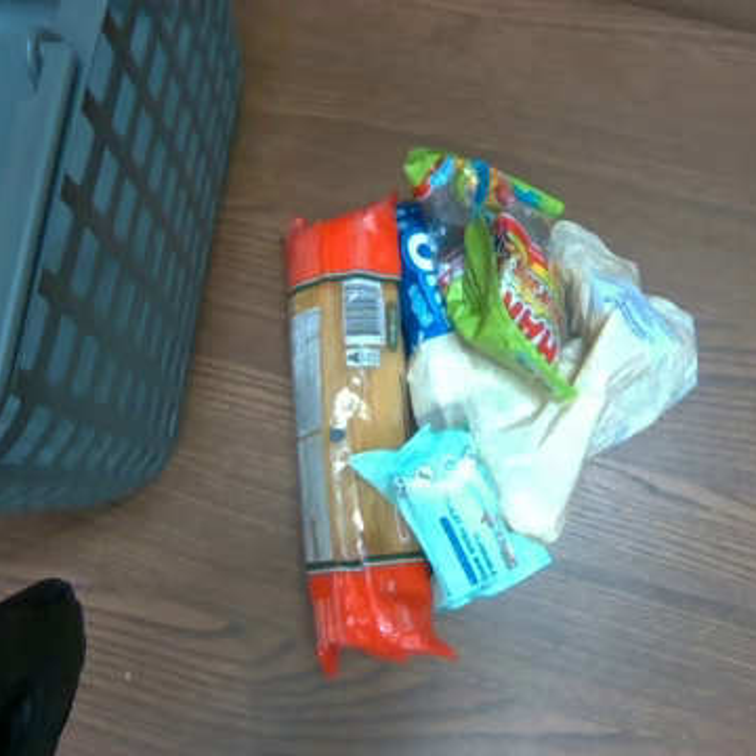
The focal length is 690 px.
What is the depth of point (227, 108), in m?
0.46
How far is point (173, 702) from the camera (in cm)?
42.2
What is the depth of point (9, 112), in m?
0.52
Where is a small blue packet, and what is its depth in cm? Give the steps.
Position in the image: (433, 475)
Opposite edges: (409, 441), (498, 590)
Size in the image = √((498 − 409)² + (590 − 441)²) = 174 px
True size ≈ 10.3 cm
Distance from the camera = focal length × true size / size in the image = 690 × 10.3 / 174 = 40.8 cm
